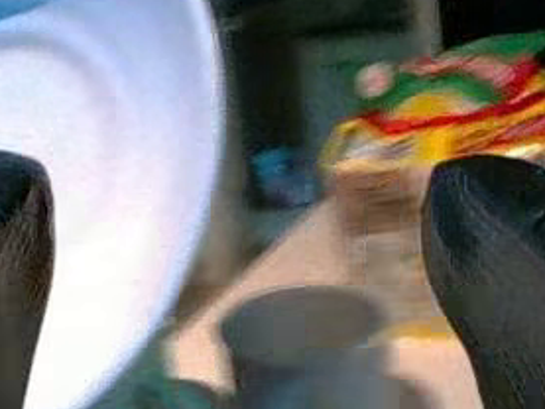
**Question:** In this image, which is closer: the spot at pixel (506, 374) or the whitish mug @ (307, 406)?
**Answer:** The spot at pixel (506, 374)

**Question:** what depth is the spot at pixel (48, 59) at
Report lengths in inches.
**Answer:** 9.1 in

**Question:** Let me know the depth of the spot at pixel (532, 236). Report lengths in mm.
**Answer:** 79 mm

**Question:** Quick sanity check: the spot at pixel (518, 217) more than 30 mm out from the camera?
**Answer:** Yes

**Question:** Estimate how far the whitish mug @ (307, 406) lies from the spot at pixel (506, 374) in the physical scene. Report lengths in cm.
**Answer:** 28.9 cm

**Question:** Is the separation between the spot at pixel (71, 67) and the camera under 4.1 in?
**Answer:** No

